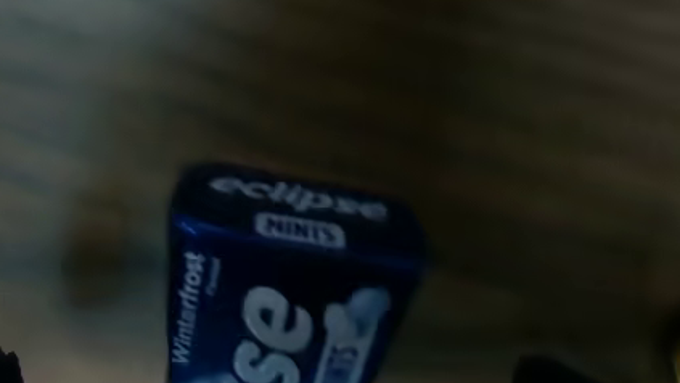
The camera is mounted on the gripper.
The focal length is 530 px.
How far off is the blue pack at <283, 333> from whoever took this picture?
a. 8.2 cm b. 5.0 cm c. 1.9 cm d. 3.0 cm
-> a
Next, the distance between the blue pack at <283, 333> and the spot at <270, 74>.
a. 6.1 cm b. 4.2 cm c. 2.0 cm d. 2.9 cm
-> b
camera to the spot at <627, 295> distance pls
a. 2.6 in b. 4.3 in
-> b
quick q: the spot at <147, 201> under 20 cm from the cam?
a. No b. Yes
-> b
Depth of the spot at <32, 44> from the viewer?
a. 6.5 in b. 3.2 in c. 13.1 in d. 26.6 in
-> b
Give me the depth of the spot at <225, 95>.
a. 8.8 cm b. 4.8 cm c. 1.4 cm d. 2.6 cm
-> a
